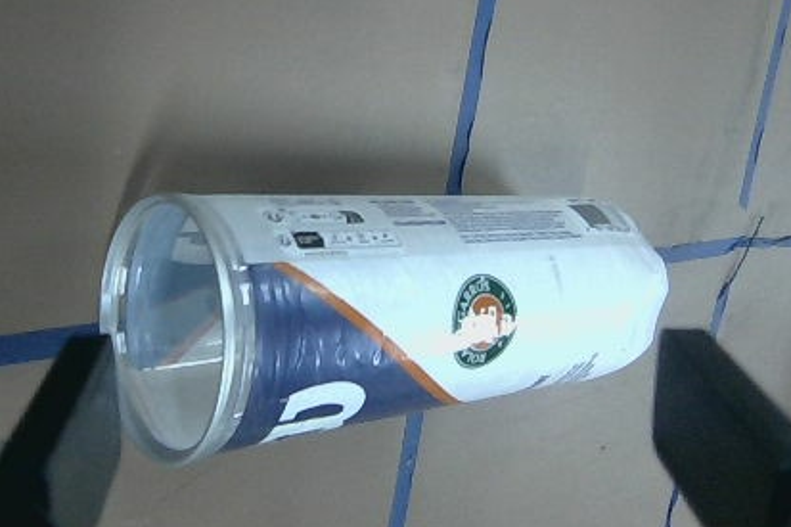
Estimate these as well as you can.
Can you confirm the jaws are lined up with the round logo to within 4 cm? Nope.
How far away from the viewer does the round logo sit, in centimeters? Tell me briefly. I'd say 28.7 cm.
